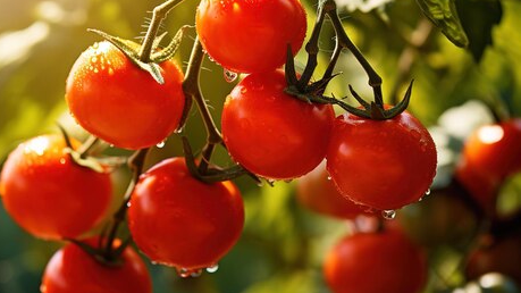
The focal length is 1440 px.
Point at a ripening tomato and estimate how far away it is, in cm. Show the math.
Position in the image: (124, 98)
Edges: (69, 75), (179, 120)
Span in the image = √((179 - 69)² + (120 - 75)²) = 119 px
Actual span ≈ 3.1 cm
Depth = focal length · actual span / span in the image = 1440 · 3.1 / 119 = 37.5 cm
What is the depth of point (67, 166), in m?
0.43
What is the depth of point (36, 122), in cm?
50.5
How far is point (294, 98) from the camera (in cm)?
36.9
